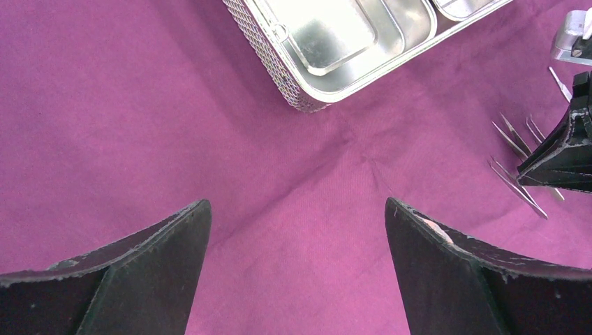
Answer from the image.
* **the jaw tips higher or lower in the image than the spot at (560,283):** higher
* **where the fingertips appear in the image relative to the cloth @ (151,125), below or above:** below
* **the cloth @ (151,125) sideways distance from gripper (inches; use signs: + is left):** 5
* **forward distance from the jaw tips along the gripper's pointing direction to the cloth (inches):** 5
